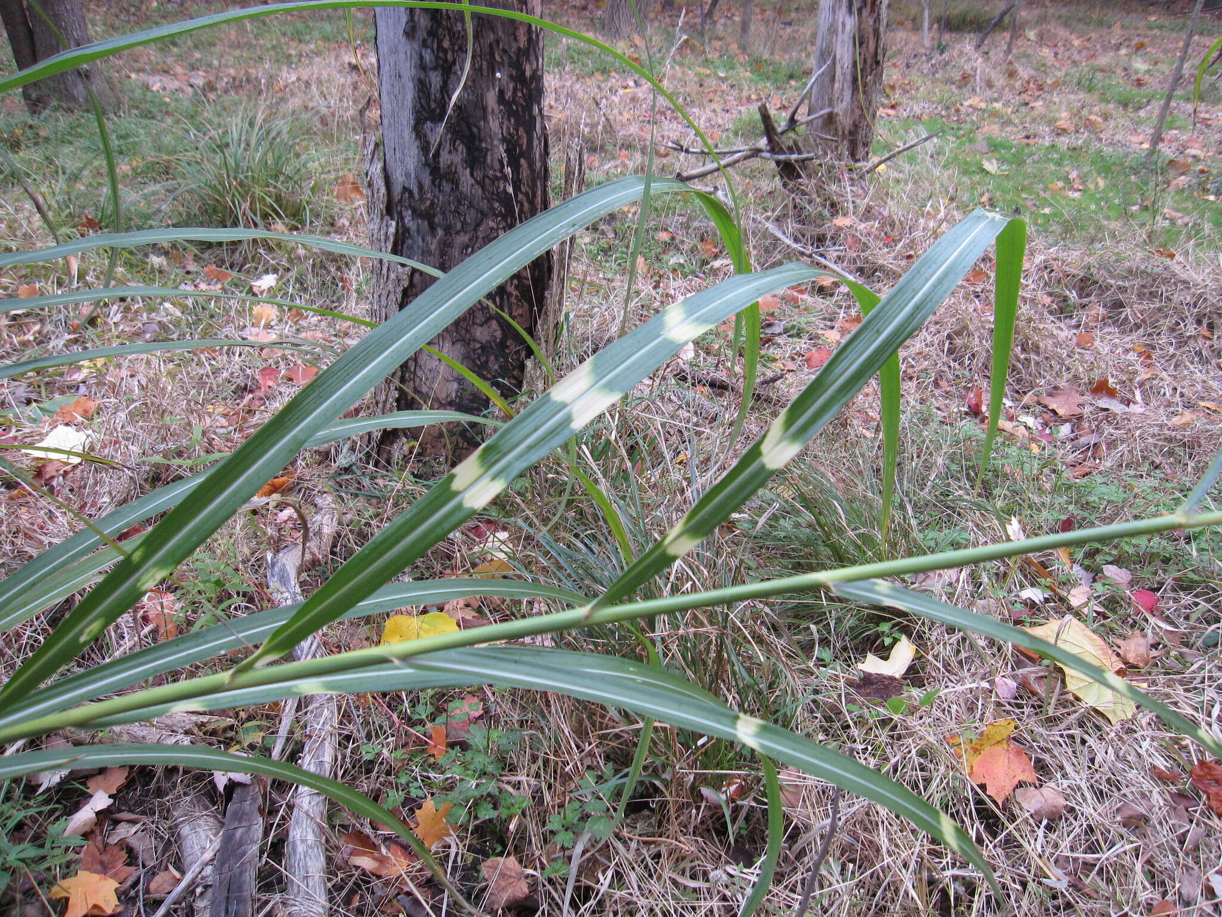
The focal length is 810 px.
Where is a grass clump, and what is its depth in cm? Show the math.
Position in the image: (249, 172)
Edge pixels: (179, 176), (318, 169)
Size in pixels = sqrt((318 - 179)**2 + (176 - 169)**2) = 139 px
Real size ~ 40.0 cm
Depth = focal length * real size / size in pixels = 810 * 40.0 / 139 = 233.1 cm
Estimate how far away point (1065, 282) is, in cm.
234.7
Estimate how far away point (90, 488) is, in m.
1.46
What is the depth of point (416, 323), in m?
0.73
